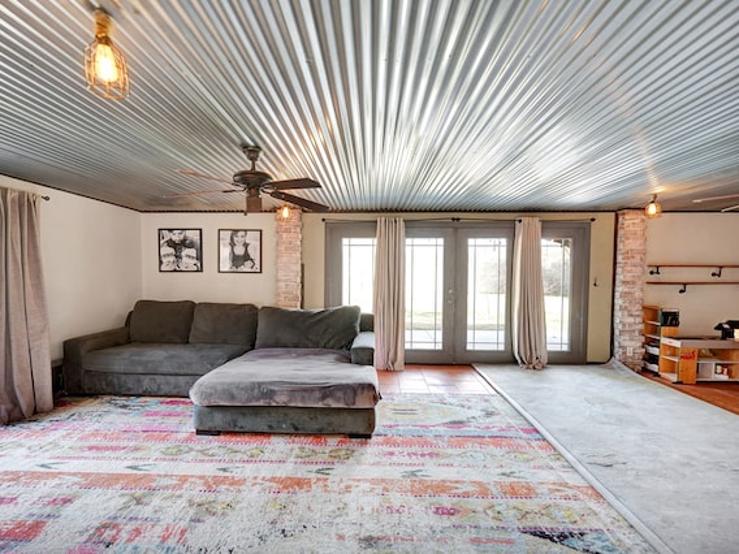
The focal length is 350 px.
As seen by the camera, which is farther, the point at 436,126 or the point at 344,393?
the point at 344,393

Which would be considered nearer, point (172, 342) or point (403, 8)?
point (403, 8)

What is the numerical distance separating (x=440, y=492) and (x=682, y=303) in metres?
5.01

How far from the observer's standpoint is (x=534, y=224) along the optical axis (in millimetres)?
5092

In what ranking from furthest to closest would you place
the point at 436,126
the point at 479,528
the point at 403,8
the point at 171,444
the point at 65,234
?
the point at 65,234, the point at 171,444, the point at 436,126, the point at 479,528, the point at 403,8

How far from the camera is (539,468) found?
8.30ft

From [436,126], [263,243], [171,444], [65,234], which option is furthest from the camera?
[263,243]

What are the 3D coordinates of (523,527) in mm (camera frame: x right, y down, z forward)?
(845, 1377, 1959)

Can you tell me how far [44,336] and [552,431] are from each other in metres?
4.88

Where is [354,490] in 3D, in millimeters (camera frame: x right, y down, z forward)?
(-96, 1356, 2242)

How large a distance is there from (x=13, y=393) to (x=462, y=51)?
4579mm

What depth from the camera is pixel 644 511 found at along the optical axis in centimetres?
207

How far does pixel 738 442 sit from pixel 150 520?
4293 millimetres

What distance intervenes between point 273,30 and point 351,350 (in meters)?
2.83

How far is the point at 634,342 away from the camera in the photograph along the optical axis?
16.7 feet

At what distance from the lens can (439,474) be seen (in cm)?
245

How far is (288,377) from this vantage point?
302 cm

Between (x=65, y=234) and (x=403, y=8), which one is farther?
(x=65, y=234)

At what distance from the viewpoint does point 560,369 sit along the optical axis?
498cm

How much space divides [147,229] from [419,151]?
460cm

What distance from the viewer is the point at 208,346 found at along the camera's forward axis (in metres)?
4.27

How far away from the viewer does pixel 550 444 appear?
2.88 meters

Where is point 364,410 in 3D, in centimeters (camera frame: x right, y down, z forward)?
(-4, 111, 294)
